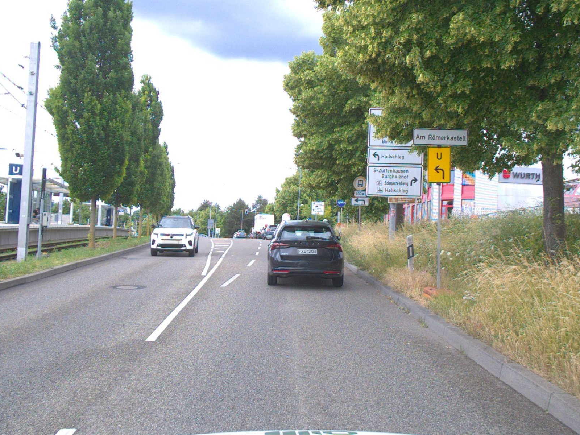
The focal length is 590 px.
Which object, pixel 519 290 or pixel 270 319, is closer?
pixel 519 290

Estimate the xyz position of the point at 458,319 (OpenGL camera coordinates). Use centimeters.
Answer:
(229, -132, -801)

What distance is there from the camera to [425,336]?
7.86m

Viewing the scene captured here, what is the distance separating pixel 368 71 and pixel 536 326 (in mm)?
5989

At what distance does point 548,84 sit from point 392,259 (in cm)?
606

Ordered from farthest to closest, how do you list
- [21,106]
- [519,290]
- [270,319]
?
1. [21,106]
2. [270,319]
3. [519,290]

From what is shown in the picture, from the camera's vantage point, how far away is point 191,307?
32.3 ft

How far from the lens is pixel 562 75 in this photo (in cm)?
957

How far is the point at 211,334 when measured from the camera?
7.68 meters

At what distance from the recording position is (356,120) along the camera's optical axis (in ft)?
85.2

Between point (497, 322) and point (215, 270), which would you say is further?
point (215, 270)

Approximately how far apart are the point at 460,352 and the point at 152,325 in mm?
4171

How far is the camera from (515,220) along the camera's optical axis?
16.9m

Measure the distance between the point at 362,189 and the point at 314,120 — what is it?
364 centimetres

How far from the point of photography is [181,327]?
817 centimetres

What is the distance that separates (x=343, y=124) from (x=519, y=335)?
20.2m

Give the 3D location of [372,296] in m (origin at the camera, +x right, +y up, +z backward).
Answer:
(1.66, -1.52, -11.81)

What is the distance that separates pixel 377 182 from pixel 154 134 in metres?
24.2

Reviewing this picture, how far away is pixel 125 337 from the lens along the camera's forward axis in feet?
24.1

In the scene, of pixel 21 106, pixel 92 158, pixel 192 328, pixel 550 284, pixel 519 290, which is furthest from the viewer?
pixel 92 158

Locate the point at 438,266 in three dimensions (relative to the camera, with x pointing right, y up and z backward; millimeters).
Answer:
(3195, -1000, -12693)

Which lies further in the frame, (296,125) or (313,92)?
(296,125)

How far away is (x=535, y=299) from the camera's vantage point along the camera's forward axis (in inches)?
227
